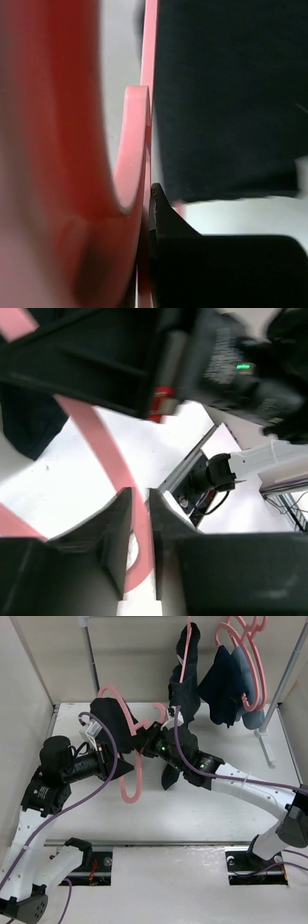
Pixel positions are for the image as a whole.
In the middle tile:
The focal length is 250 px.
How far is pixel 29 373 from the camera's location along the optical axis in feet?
0.421

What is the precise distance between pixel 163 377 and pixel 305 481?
2.642 ft

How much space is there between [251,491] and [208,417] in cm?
29.6

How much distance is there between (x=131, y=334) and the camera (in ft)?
0.464

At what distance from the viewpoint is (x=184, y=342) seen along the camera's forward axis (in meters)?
0.134

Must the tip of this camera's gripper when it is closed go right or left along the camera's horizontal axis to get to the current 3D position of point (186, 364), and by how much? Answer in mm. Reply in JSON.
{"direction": "right", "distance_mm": 26}

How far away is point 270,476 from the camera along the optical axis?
35.12 inches

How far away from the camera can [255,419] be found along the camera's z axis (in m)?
0.201

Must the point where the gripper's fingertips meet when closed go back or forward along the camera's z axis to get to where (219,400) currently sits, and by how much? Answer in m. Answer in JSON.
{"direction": "forward", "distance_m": 0.028}

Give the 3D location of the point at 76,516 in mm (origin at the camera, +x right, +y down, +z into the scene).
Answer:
(-144, 101, 458)

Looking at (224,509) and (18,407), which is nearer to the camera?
(18,407)

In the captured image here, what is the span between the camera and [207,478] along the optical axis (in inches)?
25.34

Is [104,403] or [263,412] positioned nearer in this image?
[104,403]

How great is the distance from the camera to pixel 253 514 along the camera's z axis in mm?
840

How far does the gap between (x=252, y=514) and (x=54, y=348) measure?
32.84 inches

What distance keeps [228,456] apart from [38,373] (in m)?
0.503

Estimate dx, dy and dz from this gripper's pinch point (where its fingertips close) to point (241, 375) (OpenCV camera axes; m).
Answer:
(0.066, -0.075, 0.015)

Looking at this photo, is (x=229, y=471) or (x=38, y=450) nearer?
(x=38, y=450)

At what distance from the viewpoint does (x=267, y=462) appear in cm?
51.1

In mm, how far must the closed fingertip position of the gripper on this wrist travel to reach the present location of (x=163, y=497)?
454

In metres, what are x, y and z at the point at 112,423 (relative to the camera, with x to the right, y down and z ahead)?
(-0.096, -0.090, 0.580)

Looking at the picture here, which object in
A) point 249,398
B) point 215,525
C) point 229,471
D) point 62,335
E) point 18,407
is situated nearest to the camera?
point 62,335

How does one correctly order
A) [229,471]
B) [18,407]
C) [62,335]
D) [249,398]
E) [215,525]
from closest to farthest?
[62,335] < [249,398] < [18,407] < [229,471] < [215,525]

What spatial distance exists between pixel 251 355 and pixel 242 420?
736mm

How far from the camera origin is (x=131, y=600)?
472 millimetres

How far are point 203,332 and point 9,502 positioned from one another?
0.391 m

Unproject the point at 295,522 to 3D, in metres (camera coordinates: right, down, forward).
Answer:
(0.580, 0.249, 1.029)
